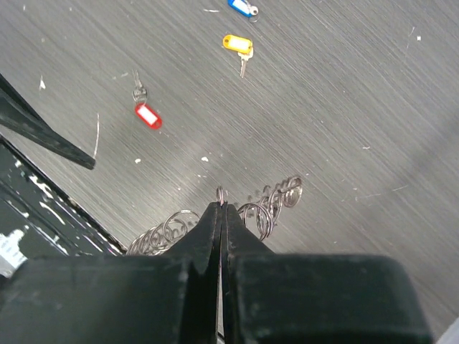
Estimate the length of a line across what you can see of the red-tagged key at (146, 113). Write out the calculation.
Physical size ~ 5.0 cm
Edges: (137, 104), (159, 127)
Size in the image = sqrt((159 - 137)**2 + (127 - 104)**2) = 32 px
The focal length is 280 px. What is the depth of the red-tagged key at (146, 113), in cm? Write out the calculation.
Depth = focal length * physical size / size in the image = 280 * 5.0 / 32 = 43.8 cm
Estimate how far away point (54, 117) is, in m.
0.439
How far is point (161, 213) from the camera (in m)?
0.452
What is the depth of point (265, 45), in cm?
46.1
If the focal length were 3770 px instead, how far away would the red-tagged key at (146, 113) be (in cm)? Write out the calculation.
Depth = focal length * physical size / size in the image = 3770 * 5.0 / 32 = 589.1 cm
